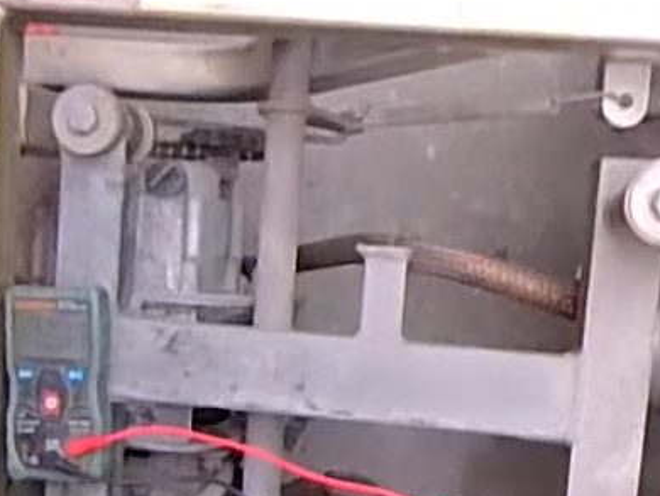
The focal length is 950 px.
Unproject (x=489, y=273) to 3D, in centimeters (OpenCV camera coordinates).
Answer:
(10.5, 1.9, 62.7)

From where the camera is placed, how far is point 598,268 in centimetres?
55.2

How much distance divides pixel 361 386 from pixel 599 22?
0.24 m

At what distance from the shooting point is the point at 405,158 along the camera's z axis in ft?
3.31

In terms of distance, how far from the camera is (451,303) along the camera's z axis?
1.01 meters

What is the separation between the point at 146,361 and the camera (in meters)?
0.56

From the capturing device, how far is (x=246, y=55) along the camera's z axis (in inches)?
28.70

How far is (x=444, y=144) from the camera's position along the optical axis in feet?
3.27

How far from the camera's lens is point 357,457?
95.9 centimetres

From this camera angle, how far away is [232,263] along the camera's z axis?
2.481 ft

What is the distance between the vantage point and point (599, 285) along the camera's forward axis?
55.2 cm

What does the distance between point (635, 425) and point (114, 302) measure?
31.8cm

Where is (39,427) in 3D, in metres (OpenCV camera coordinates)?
(-0.170, 0.106, 0.542)

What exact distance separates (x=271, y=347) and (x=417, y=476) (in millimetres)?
457

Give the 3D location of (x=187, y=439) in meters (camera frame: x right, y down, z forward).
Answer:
(-0.091, 0.122, 0.588)

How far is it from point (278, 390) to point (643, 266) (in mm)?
224
